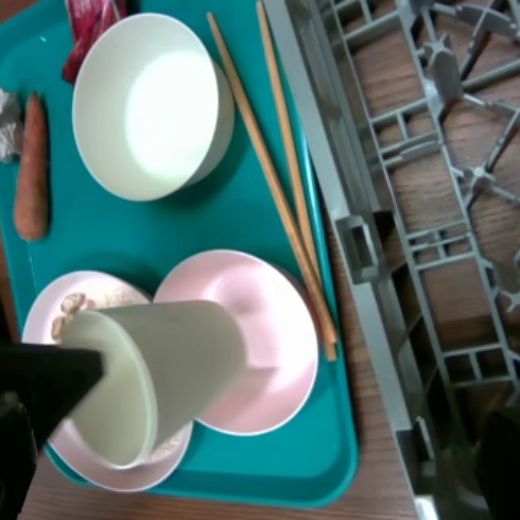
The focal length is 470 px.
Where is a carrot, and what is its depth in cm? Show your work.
Location: (32, 200)
Edges: (31, 96), (31, 240)
Size in pixels = 240 - 96 = 144 px
Real size ≈ 12.2 cm
Distance from the camera = focal length · real size / size in pixels = 470 · 12.2 / 144 = 39.8 cm
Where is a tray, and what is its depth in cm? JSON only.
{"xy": [119, 237], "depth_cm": 38.4}
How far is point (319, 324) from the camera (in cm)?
29.5
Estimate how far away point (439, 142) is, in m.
0.263
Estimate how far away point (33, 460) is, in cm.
9.7
